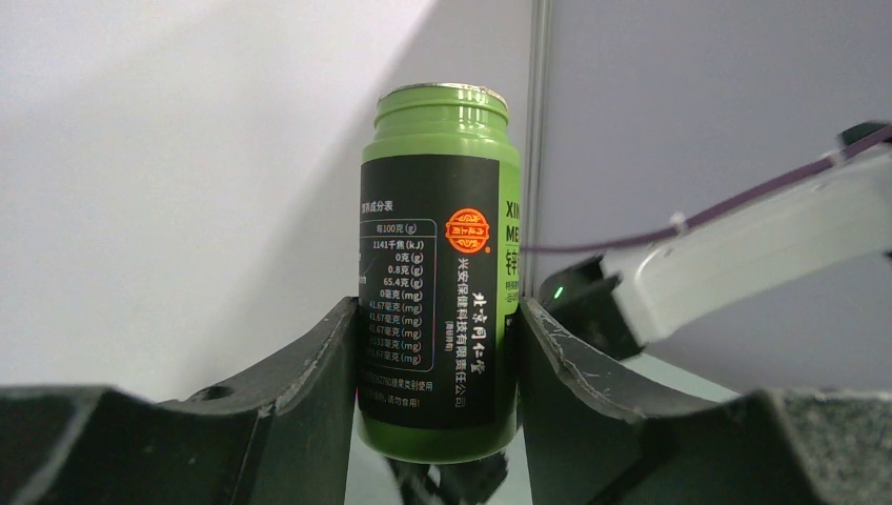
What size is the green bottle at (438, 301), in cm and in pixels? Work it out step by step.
Actual size ≈ 10.1 cm
Opposite edges: (436, 462), (442, 84)
Size in the image = √((442 − 436)² + (462 − 84)²) = 378 px
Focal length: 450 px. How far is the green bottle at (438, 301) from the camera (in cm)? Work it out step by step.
Depth = focal length × actual size ÷ size in the image = 450 × 10.1 ÷ 378 = 12.0 cm
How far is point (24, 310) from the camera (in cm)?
50.9
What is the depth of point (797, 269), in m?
0.28
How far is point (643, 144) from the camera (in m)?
0.82
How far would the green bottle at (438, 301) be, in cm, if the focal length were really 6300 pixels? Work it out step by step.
Depth = focal length × actual size ÷ size in the image = 6300 × 10.1 ÷ 378 = 168.3 cm
